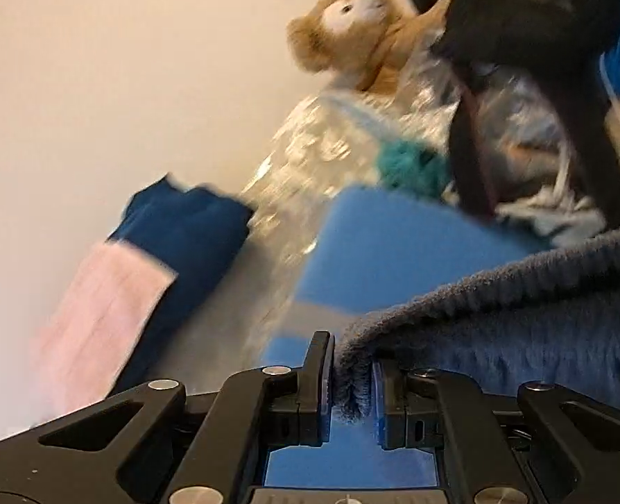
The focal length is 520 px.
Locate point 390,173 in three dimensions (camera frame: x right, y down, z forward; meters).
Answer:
(0.107, -0.105, 0.679)

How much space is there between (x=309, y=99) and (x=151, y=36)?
1.433 ft

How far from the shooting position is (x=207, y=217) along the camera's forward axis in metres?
0.678

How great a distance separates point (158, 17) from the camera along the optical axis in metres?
1.011

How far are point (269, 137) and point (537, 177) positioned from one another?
519 mm

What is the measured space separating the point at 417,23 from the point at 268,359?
60.5cm

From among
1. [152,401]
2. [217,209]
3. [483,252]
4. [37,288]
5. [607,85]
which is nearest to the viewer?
[152,401]

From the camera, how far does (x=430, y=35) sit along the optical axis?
2.413 feet

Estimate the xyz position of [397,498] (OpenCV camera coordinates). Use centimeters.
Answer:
(1.1, 3.3, 6.4)

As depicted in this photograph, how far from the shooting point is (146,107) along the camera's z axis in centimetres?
95.5

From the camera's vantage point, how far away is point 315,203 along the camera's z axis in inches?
29.72

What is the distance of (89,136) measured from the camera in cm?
92.6

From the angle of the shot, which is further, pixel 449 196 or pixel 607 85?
pixel 449 196

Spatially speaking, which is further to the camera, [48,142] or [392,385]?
[48,142]

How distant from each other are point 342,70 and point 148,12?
0.461m

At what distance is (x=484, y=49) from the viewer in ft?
1.829

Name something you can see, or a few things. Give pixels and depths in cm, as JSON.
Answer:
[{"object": "teddy bear", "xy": [351, 28], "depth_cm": 87.5}, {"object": "plain wall", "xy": [4, 38], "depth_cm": 93.4}]

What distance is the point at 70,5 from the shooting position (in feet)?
3.228
